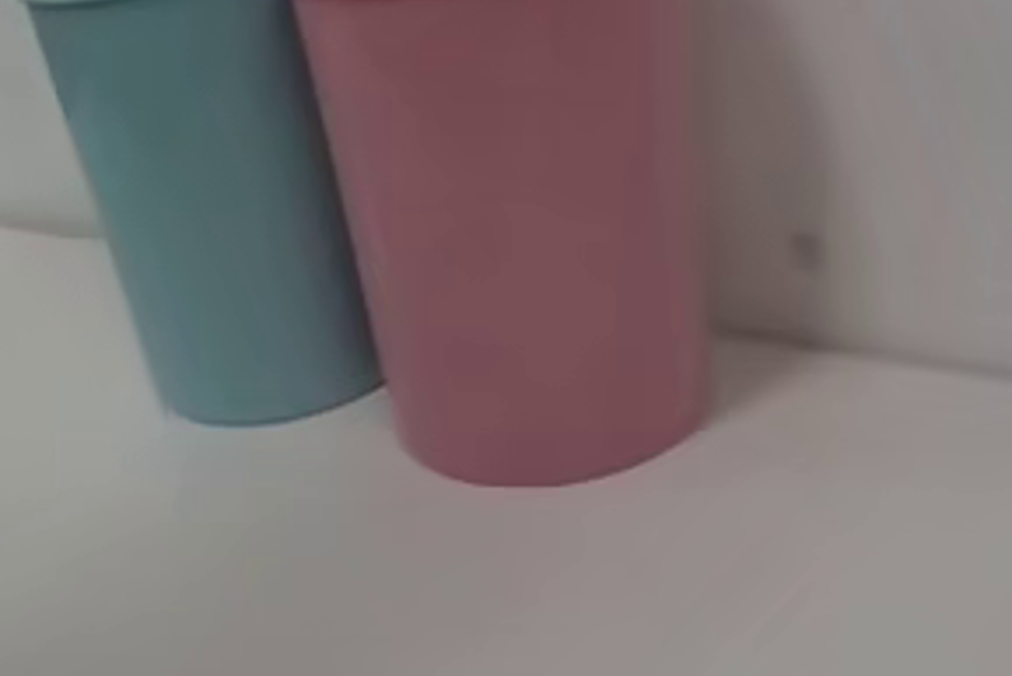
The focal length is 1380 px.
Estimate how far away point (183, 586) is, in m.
0.597
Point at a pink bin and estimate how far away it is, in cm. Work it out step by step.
Location: (513, 148)
Edge pixels: (350, 222), (695, 145)
Span in pixels = sqrt((695 - 350)**2 + (222 - 145)**2) = 353 px
Actual span ~ 14.5 cm
Depth = focal length * actual span / span in pixels = 1380 * 14.5 / 353 = 56.7 cm
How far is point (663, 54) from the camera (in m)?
0.525
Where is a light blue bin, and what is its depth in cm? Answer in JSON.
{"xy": [187, 92], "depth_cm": 61.2}
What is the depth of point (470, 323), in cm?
57.2
